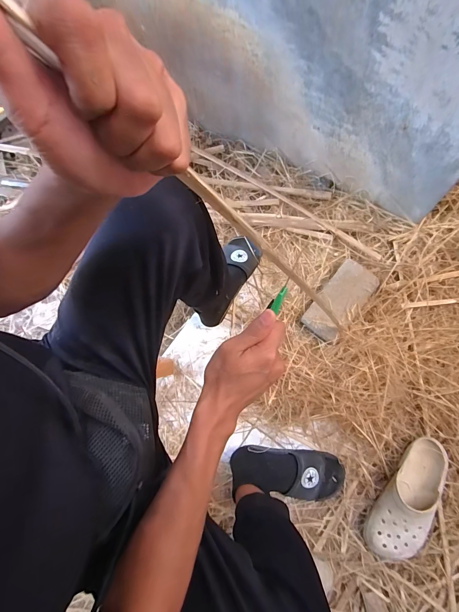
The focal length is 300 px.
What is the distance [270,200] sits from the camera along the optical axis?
87.6cm

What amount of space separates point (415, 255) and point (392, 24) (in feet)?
1.637

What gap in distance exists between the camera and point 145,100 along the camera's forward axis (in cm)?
13.3

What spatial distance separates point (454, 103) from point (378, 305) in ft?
1.424

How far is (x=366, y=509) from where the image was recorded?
642 mm

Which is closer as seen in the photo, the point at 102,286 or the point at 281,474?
the point at 102,286

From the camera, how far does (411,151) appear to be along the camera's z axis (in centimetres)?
63.1

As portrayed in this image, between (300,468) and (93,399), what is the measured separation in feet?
1.623

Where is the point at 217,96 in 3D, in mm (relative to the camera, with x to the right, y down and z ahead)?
(-25, -596, 874)

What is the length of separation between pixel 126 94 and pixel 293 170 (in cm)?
87.4

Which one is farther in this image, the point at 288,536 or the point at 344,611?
the point at 344,611

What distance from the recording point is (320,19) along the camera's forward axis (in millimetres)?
545

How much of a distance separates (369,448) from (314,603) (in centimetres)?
40.6

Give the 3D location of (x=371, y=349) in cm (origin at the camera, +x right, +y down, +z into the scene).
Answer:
(34.9, 10.6, 68.9)

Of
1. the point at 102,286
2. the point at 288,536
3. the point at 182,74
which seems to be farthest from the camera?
the point at 182,74

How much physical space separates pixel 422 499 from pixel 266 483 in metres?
0.335

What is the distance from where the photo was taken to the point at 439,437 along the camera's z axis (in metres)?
0.644

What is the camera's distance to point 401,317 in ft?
2.384

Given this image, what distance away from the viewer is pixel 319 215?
0.852 meters

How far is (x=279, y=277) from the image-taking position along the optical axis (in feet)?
2.743

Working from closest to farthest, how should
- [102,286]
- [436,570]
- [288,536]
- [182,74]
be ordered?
[102,286] → [288,536] → [436,570] → [182,74]

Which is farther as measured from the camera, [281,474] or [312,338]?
[312,338]

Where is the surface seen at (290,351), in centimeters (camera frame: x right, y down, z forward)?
(16.1, 11.6, 74.0)
